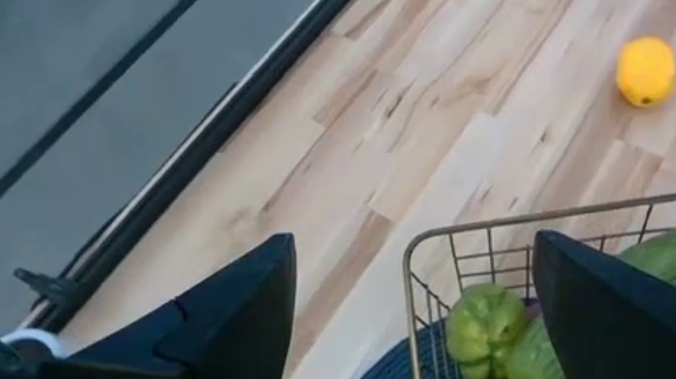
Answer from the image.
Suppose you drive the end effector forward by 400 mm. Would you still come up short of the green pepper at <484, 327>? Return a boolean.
false

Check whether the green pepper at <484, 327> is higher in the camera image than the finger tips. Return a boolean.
False.

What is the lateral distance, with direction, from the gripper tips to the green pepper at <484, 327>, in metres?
It comes to 0.065 m right.

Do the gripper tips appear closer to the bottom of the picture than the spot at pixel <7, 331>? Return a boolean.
False.

